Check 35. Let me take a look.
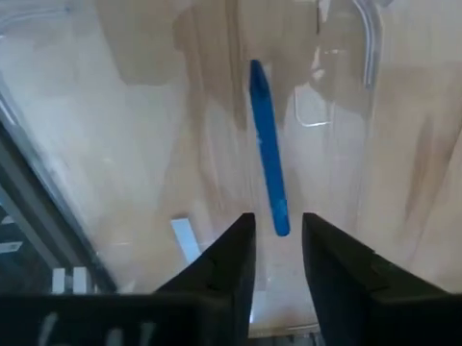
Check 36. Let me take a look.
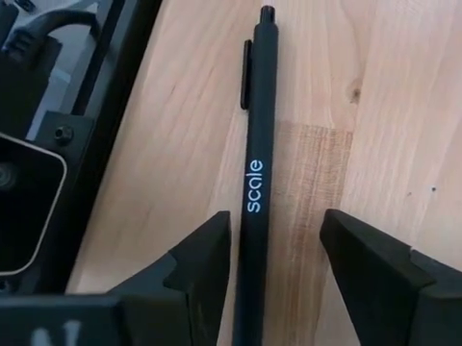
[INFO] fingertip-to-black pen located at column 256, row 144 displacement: Left 1 cm, up 3 cm and forward 0 cm.
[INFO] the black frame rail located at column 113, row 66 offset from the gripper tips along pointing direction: 3 cm.
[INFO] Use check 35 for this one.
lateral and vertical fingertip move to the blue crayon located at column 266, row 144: Left 1 cm and up 2 cm.
